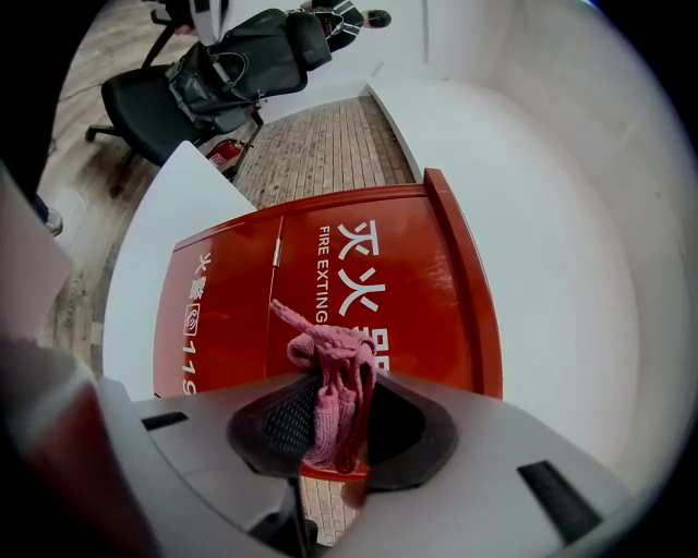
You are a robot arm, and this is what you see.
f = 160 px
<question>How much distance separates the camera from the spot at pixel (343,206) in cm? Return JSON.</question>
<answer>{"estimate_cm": 19.2}</answer>
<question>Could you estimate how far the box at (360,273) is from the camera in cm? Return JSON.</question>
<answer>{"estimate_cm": 15.8}</answer>
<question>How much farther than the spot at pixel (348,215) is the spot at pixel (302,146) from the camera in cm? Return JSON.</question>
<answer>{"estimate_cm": 88.7}</answer>
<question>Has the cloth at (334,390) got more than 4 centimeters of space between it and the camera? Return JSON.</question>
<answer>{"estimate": true}</answer>
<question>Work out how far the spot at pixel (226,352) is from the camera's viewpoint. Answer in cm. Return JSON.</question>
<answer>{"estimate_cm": 16.2}</answer>
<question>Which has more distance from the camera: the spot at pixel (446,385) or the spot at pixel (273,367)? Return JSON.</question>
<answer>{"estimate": "spot at pixel (273,367)"}</answer>
